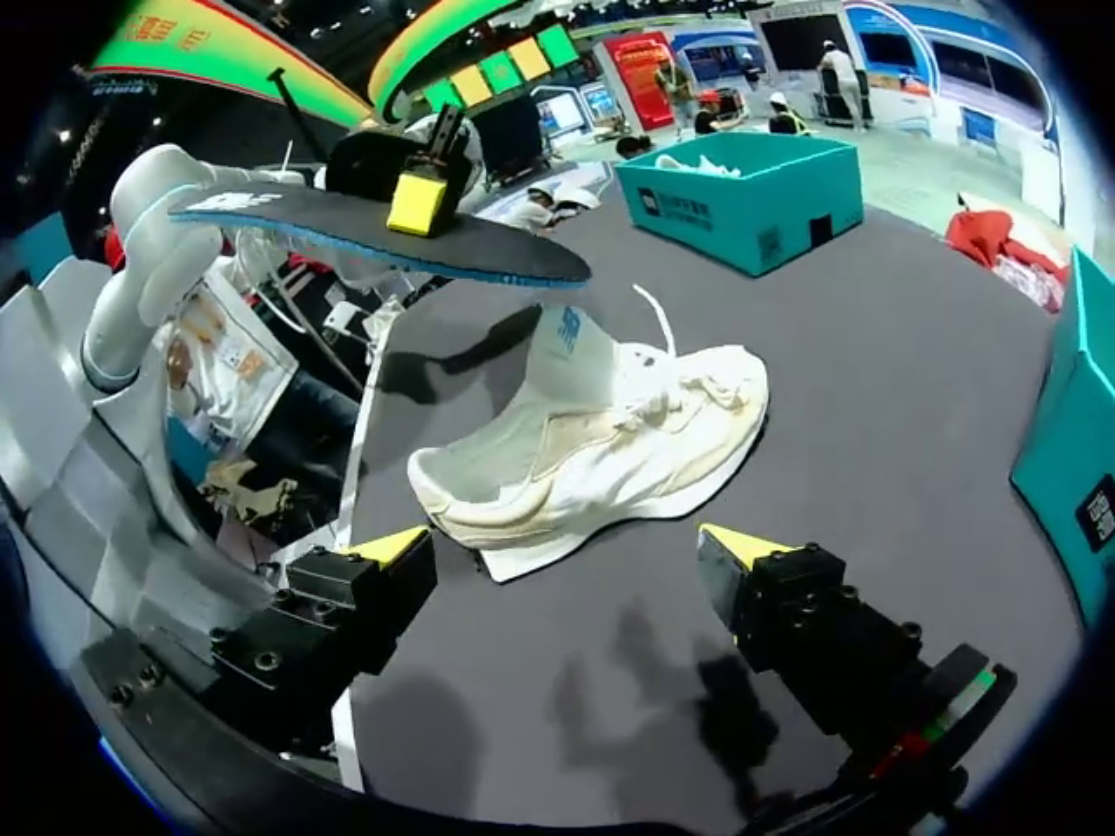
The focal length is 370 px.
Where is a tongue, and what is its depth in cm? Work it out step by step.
Position in the image: (570, 361)
Opposite edges: (566, 403), (577, 308)
Apparent size = √((577 − 566)² + (403 − 308)²) = 96 px
Actual size ≈ 5.8 cm
Depth = focal length × actual size ÷ apparent size = 370 × 5.8 ÷ 96 = 22.4 cm
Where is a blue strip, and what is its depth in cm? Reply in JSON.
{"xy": [551, 283], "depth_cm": 16.9}
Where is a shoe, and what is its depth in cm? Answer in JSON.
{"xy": [617, 431], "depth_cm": 23.3}
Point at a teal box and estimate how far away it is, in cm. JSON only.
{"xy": [795, 195], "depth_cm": 36.1}
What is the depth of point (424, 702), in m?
0.215
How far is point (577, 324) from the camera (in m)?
0.214
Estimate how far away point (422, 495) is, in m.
0.230
